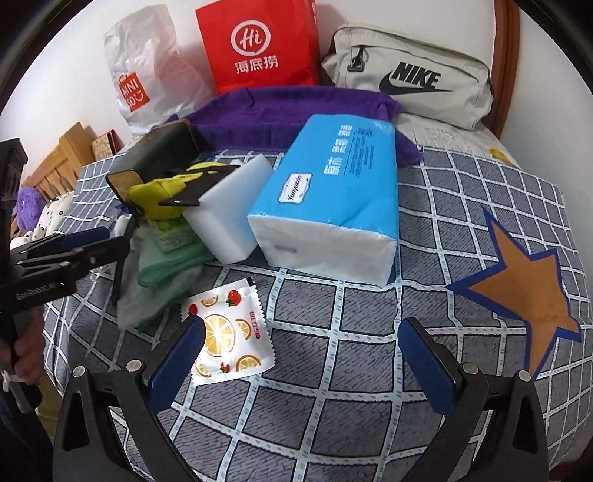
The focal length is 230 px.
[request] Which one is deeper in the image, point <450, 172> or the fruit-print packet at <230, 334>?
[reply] Point <450, 172> is farther.
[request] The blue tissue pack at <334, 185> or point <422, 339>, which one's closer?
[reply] Point <422, 339> is in front.
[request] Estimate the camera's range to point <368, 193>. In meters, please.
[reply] Roughly 0.127 meters.
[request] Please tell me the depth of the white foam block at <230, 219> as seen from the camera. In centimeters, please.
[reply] I'd estimate 13.9 centimeters.
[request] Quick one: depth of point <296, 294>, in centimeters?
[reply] 15.3 centimeters.
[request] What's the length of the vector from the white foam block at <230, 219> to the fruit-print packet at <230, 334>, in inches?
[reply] My estimate is 2.9 inches.
